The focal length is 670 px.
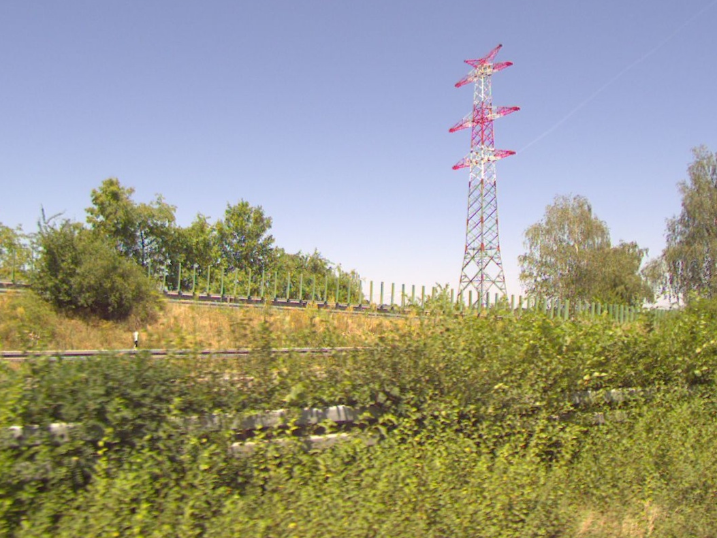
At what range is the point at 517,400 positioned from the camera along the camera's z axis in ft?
16.9

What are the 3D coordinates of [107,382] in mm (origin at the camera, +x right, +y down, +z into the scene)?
(-1474, 640, 3834)

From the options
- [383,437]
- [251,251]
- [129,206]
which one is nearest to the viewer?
[383,437]

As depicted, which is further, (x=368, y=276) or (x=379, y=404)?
(x=368, y=276)

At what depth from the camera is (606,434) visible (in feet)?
17.7

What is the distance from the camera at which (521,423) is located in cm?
510

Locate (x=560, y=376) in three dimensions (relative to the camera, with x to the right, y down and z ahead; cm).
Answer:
(168, 86, 566)

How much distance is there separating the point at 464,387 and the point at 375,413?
2.50ft

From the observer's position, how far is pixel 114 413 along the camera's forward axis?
3755 mm

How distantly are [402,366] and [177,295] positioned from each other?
81.2 feet

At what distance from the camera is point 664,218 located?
55588 millimetres

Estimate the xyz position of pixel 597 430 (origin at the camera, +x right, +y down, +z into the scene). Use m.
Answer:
(1.87, 1.23, 5.31)

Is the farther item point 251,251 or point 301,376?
point 251,251

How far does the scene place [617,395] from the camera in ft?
18.2

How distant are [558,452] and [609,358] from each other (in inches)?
52.7

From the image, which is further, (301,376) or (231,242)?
(231,242)

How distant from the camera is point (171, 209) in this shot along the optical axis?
35214mm

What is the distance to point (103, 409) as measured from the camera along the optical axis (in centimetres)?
376

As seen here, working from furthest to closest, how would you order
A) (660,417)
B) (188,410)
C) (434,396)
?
(660,417) > (434,396) > (188,410)

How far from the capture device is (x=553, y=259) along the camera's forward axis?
176ft

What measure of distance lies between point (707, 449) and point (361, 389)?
103 inches

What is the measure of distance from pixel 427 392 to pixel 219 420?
1.60 meters

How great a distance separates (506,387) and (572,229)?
52086mm
